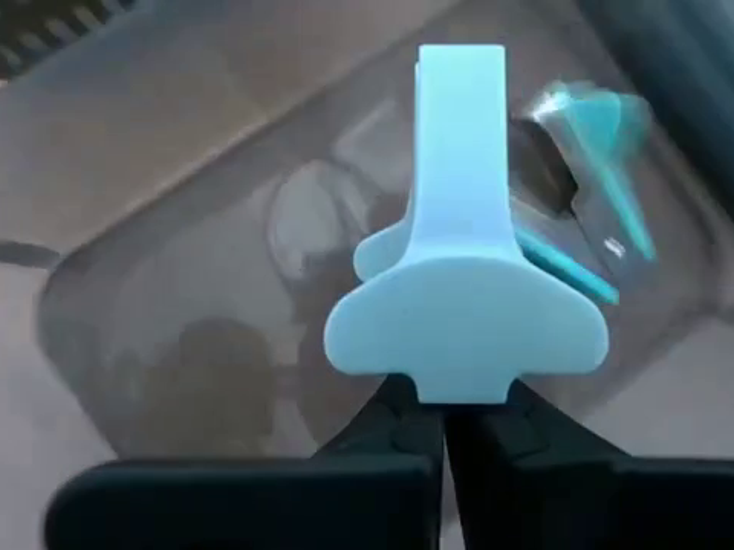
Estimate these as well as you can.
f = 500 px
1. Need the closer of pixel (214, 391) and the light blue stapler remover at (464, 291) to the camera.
The nearer one is the light blue stapler remover at (464, 291).
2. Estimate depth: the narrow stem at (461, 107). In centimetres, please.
Roughly 8.6 cm.
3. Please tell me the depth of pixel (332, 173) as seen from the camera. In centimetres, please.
About 14.4 cm.
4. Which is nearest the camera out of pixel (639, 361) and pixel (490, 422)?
pixel (490, 422)
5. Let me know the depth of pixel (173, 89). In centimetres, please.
Its depth is about 14.3 cm.
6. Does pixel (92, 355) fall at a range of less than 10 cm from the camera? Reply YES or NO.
NO.
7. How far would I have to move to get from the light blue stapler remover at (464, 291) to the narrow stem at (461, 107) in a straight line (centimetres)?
Roughly 3.3 cm in a straight line.
